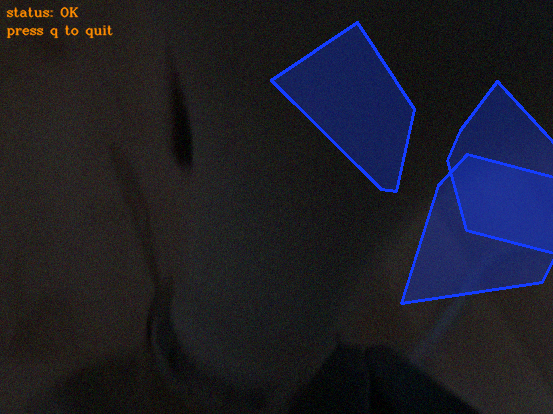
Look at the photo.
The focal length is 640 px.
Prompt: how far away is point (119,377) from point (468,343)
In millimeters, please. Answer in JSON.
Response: {"answer_mm": 144}

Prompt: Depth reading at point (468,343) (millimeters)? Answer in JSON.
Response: {"answer_mm": 263}

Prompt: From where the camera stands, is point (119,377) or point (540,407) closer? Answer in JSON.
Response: {"answer": "point (119,377)"}

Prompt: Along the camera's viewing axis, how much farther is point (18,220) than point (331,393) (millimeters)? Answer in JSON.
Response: {"answer_mm": 165}

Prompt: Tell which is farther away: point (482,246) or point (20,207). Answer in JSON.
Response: {"answer": "point (482,246)"}

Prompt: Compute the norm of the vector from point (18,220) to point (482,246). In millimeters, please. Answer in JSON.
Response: {"answer_mm": 217}

